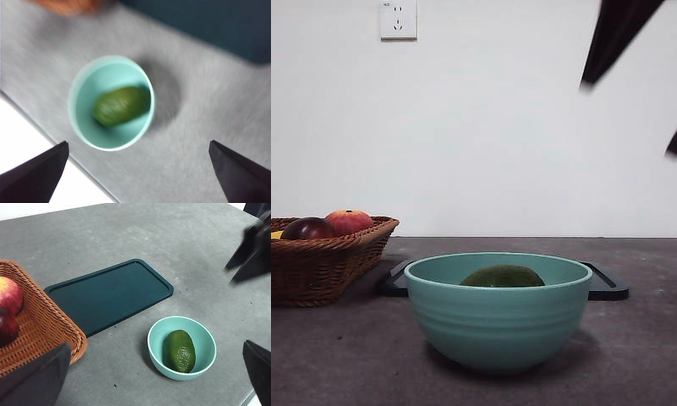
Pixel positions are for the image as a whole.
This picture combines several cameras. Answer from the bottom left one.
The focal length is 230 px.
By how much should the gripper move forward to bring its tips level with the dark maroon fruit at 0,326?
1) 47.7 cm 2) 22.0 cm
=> 2) 22.0 cm
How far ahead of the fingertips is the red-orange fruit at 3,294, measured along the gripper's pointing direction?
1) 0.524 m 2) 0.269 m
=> 2) 0.269 m
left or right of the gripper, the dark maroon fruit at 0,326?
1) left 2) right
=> 1) left
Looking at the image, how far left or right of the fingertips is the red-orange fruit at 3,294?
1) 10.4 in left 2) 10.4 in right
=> 1) 10.4 in left
